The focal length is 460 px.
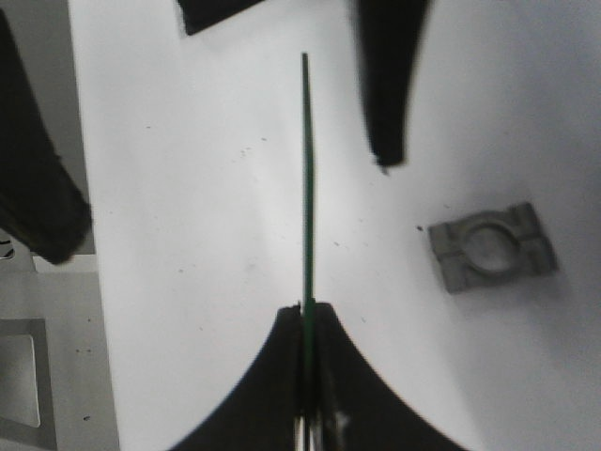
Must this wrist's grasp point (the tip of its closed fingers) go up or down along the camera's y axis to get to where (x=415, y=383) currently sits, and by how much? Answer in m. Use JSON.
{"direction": "down", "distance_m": 0.054}

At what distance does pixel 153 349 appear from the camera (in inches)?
11.36

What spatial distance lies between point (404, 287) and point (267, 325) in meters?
0.08

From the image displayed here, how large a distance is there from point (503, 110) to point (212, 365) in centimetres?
22.4

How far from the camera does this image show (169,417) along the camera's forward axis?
0.27 meters

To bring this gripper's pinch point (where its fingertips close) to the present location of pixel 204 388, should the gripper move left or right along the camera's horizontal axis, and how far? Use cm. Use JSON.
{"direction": "left", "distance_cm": 5.7}

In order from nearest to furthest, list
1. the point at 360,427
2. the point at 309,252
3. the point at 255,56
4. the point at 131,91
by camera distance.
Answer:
the point at 360,427, the point at 309,252, the point at 255,56, the point at 131,91

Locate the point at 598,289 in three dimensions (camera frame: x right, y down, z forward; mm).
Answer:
(145, 36, 225)

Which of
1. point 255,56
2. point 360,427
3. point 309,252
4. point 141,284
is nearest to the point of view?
point 360,427

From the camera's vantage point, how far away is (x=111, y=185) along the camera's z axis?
33.8cm

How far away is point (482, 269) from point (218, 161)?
0.591 ft

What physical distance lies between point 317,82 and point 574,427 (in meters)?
0.24

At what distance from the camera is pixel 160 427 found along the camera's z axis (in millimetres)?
273

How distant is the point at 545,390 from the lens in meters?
0.22

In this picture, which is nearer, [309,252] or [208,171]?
[309,252]

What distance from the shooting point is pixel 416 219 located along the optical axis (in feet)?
0.86

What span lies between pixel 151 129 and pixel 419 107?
7.53 inches

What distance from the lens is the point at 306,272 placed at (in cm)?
26.8

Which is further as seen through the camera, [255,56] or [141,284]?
[255,56]

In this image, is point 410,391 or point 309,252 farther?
point 309,252

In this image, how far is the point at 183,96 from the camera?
0.34 meters

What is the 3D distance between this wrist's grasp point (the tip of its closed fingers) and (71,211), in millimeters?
71

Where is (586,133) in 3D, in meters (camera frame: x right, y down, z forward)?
(0.154, -0.043, 0.248)

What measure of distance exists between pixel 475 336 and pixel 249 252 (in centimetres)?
13.7

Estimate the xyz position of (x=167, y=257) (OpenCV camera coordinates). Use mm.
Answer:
(-86, 28, 305)

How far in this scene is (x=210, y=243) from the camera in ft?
0.98

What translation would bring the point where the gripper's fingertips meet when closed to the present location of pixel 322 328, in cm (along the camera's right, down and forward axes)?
(0.2, -0.8, -1.8)
